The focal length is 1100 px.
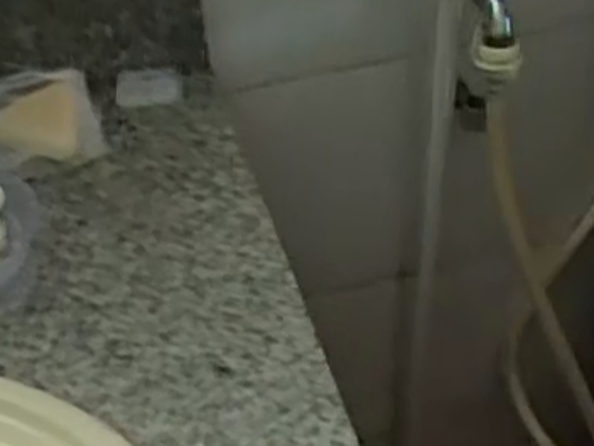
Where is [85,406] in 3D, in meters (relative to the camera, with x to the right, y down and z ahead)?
(-0.136, 0.118, 0.698)

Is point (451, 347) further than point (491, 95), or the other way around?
point (451, 347)

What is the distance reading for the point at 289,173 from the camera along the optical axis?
3.482ft

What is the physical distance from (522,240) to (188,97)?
47.4 cm

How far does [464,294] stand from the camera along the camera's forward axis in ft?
4.12

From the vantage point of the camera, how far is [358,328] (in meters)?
1.26

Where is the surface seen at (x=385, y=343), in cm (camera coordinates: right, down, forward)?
(10.2, 13.9, 128.0)

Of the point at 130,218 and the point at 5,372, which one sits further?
the point at 130,218

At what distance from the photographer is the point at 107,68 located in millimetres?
878

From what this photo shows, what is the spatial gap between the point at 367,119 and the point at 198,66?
0.578ft

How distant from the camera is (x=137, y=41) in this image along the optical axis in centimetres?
87.0

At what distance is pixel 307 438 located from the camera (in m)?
0.68

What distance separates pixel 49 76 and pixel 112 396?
28.9cm

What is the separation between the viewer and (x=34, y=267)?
2.512 feet

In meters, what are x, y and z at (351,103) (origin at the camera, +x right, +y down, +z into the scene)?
(0.048, -0.105, 0.977)

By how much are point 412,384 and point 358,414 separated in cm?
7.5

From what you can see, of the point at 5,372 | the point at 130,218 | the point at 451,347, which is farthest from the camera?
the point at 451,347

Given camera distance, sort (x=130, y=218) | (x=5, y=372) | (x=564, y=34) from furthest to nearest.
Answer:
(x=564, y=34)
(x=130, y=218)
(x=5, y=372)

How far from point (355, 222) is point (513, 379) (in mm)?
372

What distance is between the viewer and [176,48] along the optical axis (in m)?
0.89

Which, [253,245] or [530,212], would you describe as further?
[530,212]

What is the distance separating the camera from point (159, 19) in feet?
2.85

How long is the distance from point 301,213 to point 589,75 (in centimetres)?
30.4
